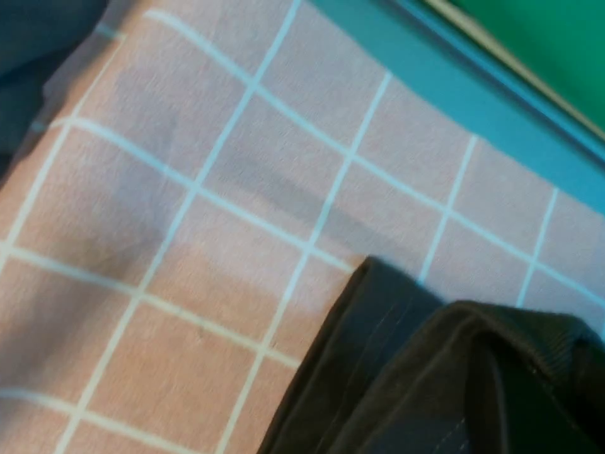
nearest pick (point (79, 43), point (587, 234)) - Point (79, 43)
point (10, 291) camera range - 18.1 cm
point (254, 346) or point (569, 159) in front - Point (254, 346)
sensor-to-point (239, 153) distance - 21.4 cm
